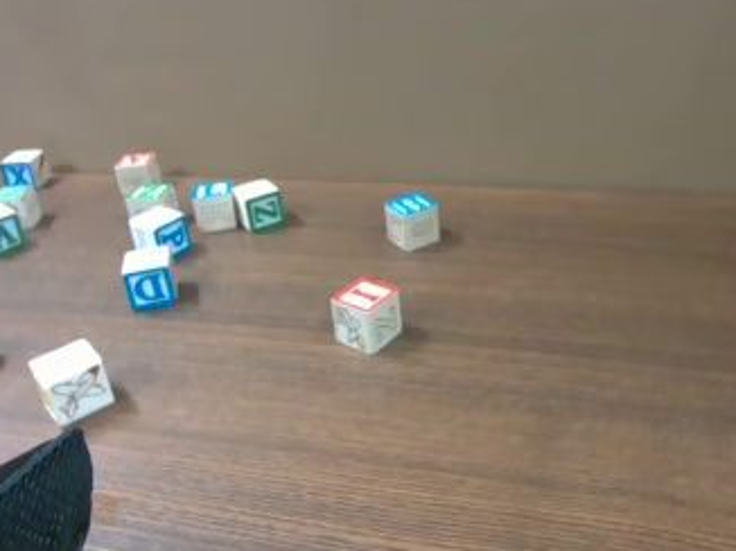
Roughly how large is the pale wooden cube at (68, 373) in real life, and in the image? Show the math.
True size: about 3.9 cm
Endpoints: (57, 348), (87, 416)
Size in pixels = sqrt((87 - 57)^2 + (416 - 348)^2) = 74 px
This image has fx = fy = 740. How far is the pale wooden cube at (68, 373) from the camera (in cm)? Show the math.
Distance = focal length * true size / size in pixels = 740 * 3.9 / 74 = 39.0 cm
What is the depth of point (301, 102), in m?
0.64
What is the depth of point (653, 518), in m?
0.31
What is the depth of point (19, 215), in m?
0.60
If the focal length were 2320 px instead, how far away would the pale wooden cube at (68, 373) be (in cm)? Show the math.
Distance = focal length * true size / size in pixels = 2320 * 3.9 / 74 = 122.3 cm
